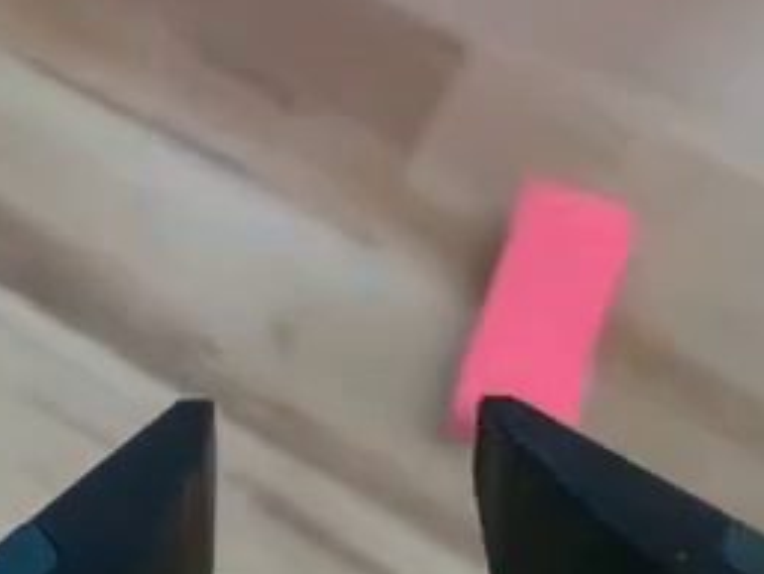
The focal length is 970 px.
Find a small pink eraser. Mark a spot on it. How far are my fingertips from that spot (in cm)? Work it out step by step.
Where the fingertips would meet: at (357, 438), depth ~ 10.9 cm
Small pink eraser: at (566, 245), depth ~ 17.7 cm
Ahead = object depth - fingertip depth = 17.7 - 10.9 = 6.8 cm
Right of the fingertips ~ 4.5 cm
Down from the fingertips ~ -2.4 cm
Total distance = sqrt(ahead**2 + right**2 + down**2) = sqrt(6.8**2 + 4.5**2 + (-2.4)**2) = 8.5 cm
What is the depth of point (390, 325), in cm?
18.6
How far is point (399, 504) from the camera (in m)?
0.19
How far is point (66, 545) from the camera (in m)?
0.07
